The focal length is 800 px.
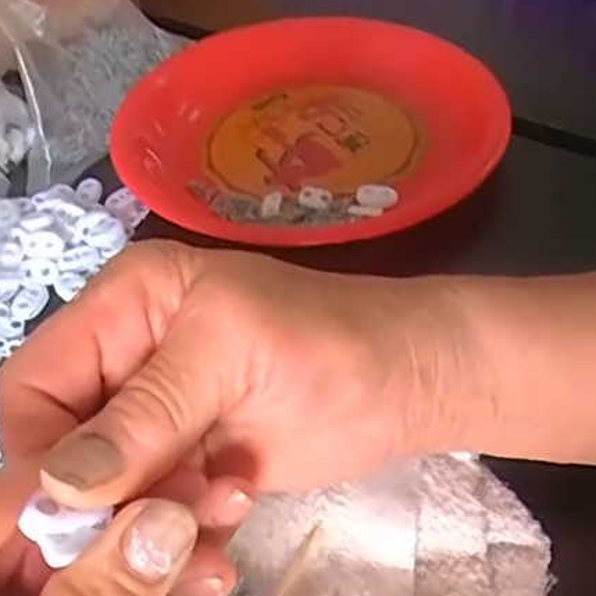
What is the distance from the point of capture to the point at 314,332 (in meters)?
0.207

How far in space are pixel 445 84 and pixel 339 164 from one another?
0.309 feet

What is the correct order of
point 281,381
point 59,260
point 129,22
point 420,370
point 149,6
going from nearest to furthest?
point 281,381, point 420,370, point 59,260, point 129,22, point 149,6

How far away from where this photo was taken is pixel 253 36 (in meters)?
0.579

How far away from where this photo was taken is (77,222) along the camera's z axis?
44.2 cm

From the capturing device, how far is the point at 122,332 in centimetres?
20.9

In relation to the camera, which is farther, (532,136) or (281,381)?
(532,136)

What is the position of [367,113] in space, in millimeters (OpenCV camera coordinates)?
(44, -117, 507)

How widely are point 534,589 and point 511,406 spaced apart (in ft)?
0.246

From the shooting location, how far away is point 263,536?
0.290m

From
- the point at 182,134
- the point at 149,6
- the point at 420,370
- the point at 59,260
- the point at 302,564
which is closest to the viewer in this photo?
the point at 420,370

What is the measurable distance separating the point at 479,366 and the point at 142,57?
14.70 inches

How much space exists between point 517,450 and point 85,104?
36.6cm

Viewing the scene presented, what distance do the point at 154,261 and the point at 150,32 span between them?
0.374 meters

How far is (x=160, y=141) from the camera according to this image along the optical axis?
1.518 feet

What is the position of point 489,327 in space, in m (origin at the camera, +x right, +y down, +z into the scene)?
(0.060, 0.009, 0.250)

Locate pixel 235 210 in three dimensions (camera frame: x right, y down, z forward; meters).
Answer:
(-0.035, -0.049, 0.446)

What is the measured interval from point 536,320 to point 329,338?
8.2 centimetres

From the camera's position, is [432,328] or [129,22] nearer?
[432,328]

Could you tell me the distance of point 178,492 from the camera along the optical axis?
0.208 metres

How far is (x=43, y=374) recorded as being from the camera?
20.1cm

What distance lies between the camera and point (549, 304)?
0.851 feet

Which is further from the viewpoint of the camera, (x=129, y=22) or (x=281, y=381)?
(x=129, y=22)
